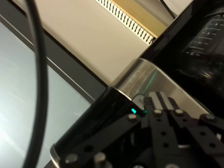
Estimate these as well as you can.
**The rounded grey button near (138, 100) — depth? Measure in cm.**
17.2 centimetres

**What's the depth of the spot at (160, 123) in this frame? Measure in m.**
0.110 metres

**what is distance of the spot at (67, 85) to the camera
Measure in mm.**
612 millimetres

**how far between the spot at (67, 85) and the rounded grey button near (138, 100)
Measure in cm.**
47.4 centimetres

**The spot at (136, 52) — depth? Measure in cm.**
60.8 centimetres

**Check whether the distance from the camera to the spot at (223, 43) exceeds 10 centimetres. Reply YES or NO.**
YES

